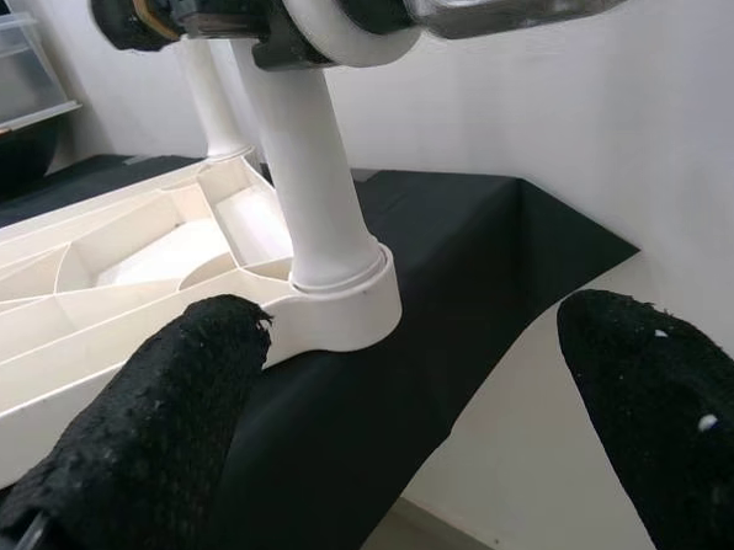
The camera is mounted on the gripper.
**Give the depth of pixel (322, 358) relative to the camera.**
30.2 centimetres from the camera.

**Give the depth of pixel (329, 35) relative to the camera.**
17.4 centimetres from the camera.

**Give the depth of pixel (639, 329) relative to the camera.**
7.7 centimetres from the camera.

